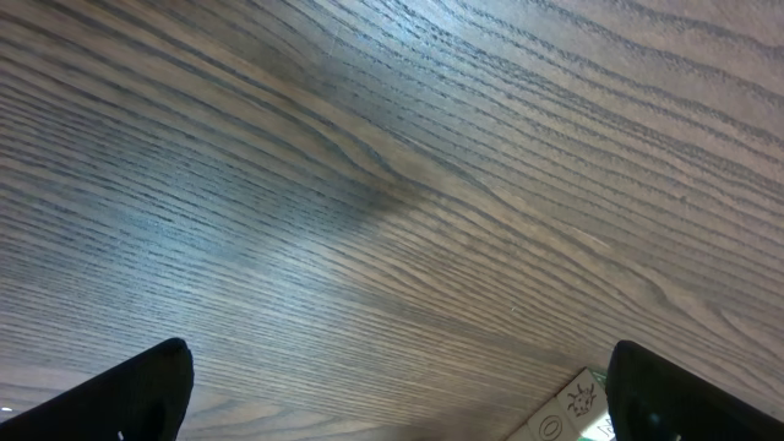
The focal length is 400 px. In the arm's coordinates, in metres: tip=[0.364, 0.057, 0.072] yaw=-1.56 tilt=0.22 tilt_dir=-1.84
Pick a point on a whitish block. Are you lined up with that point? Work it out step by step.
Whitish block: at (583, 396)
Where the gripper would land: (351, 207)
Gap right in the image ≈ 0.141 m
Gap up in the image ≈ -0.146 m
Image right, in the arm's axes = (cos(yaw), sin(yaw)) = (cos(-1.56), sin(-1.56)) = (0.011, -1.000)
Image up, in the arm's axes = (-sin(yaw), cos(yaw)) = (1.000, 0.011)
Move = gap right × image right + gap up × image up = 0.141 × (0.011, -1.000) + (-0.146) × (1.000, 0.011) = (-0.144, -0.143) m
Target = tip + move = (0.364, 0.057) + (-0.144, -0.143) = (0.220, -0.086) m
Distance to move = √((-0.144)² + (-0.143)²) = 0.203 m
Lined up (within 0.02 m)? 0.203 ≥ 0.02, so no
